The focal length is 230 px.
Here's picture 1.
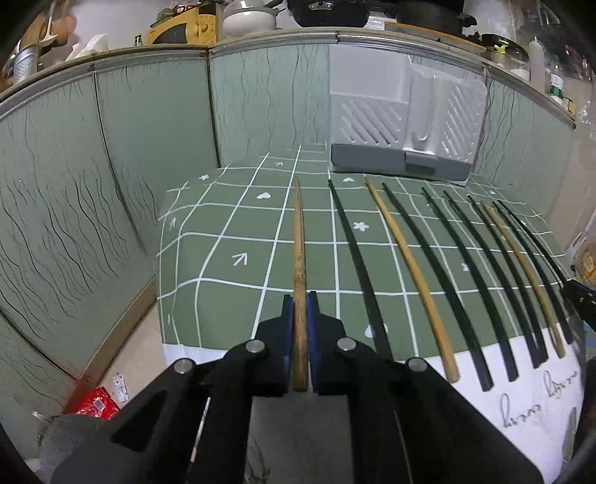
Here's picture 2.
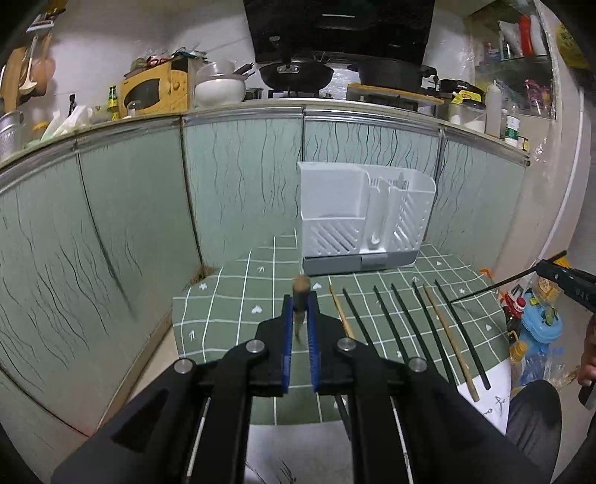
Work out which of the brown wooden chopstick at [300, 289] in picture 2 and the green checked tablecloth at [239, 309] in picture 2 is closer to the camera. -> brown wooden chopstick
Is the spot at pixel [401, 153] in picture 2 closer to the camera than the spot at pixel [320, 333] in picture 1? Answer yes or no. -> no
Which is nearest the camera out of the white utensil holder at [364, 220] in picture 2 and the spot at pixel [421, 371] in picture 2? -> spot at pixel [421, 371] in picture 2
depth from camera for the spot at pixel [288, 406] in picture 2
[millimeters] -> 207
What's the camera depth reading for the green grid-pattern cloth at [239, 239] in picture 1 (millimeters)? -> 189
